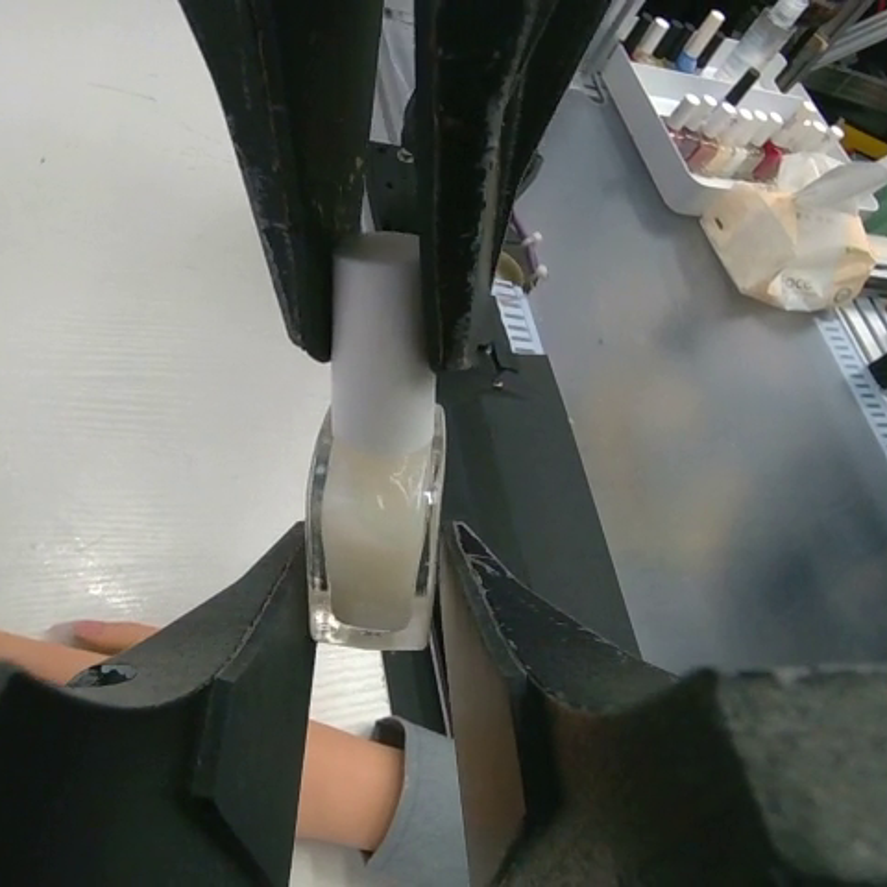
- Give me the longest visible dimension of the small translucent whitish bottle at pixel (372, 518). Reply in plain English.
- Best guess, 6.9 centimetres.
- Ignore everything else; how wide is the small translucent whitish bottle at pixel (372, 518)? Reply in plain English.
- I'd say 2.1 centimetres.
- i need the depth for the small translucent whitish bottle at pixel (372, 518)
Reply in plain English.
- It's 11.4 centimetres away.
